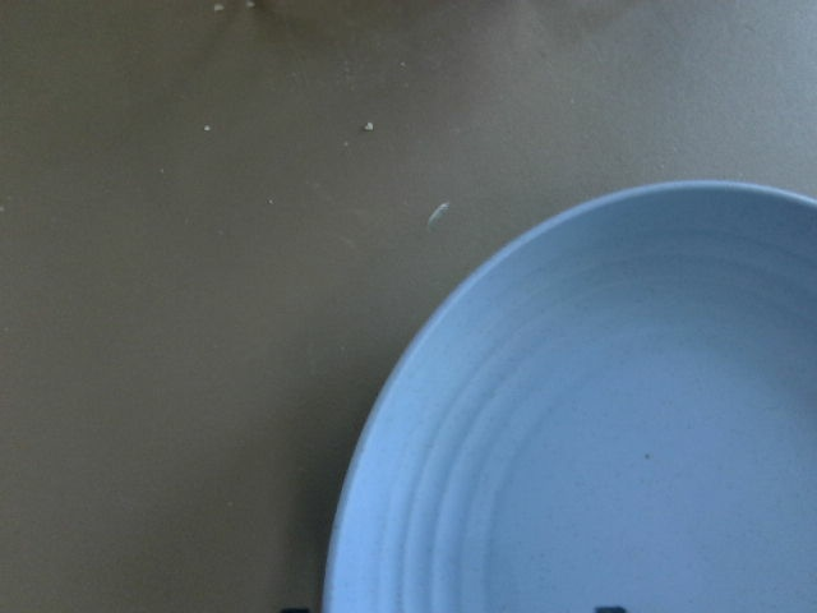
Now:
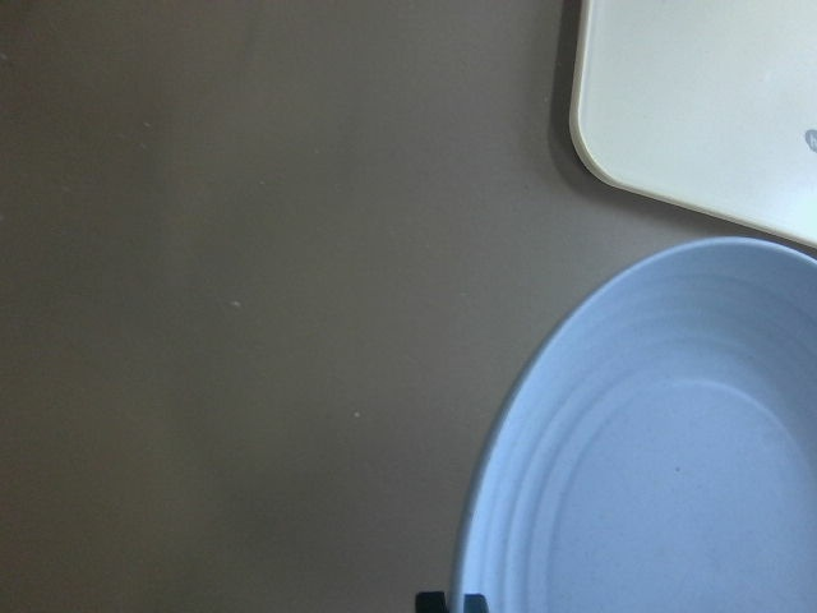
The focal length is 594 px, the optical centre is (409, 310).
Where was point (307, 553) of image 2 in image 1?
out of view
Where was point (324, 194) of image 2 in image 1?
out of view
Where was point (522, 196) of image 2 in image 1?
out of view
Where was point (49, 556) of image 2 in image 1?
out of view
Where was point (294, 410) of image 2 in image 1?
out of view
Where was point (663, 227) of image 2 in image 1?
out of view
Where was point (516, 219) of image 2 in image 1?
out of view
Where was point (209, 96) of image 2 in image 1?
out of view
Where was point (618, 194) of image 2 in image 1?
out of view
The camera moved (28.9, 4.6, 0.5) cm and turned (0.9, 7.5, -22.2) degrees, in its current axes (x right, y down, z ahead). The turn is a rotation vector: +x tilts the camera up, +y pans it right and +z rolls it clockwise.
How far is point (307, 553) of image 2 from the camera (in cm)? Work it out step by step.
Same point in image 1: out of view, so can't triangulate
Estimated depth ~ 25.7 cm
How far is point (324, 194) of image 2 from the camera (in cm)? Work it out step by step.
Same point in image 1: out of view, so can't triangulate
Estimated depth ~ 27.6 cm
